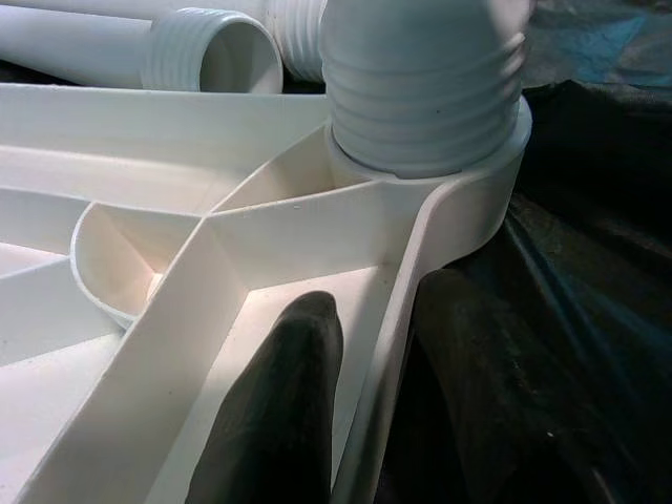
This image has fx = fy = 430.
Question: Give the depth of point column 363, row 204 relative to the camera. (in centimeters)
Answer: ~12 centimeters

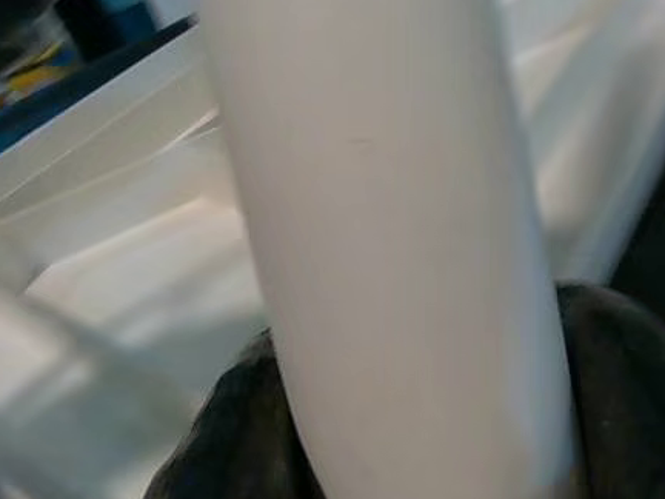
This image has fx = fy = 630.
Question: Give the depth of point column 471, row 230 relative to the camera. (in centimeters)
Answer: ~6 centimeters

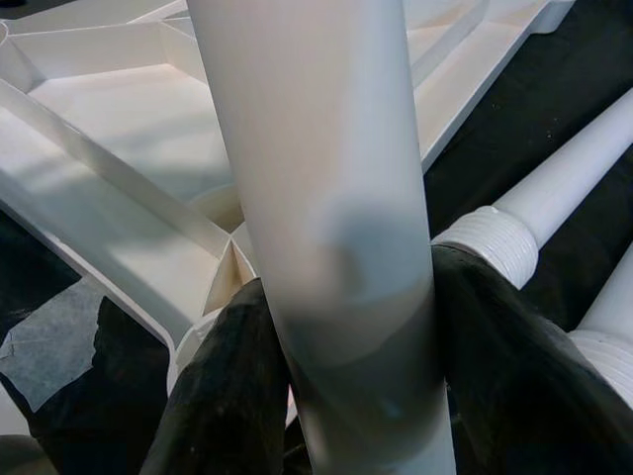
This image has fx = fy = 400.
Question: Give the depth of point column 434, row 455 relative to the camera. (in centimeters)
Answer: ~8 centimeters

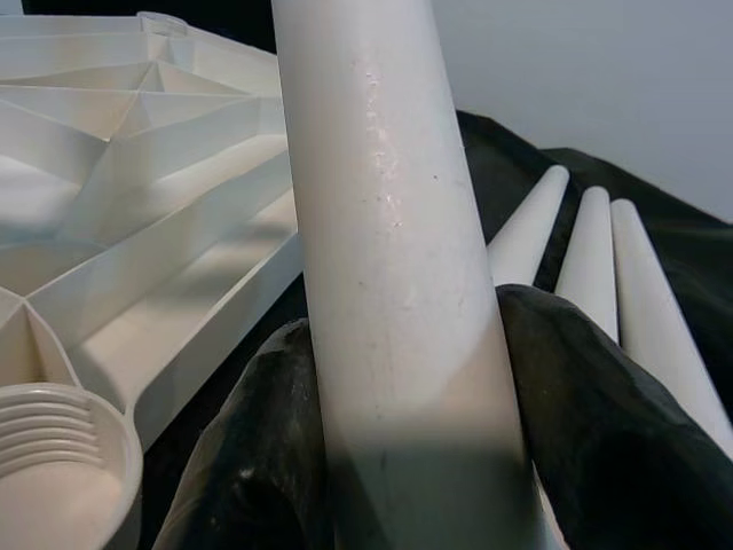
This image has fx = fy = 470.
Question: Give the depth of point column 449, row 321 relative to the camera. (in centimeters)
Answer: ~7 centimeters

